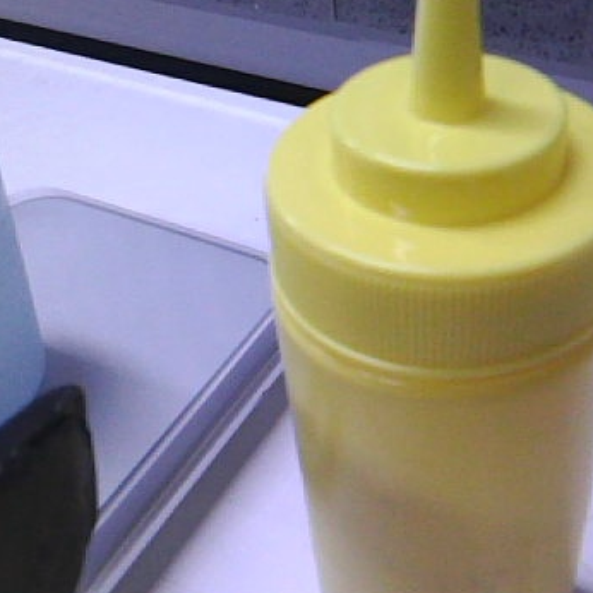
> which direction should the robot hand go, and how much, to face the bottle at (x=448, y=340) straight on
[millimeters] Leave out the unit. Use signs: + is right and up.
[8, 8]
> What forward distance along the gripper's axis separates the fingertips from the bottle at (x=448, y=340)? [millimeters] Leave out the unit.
16
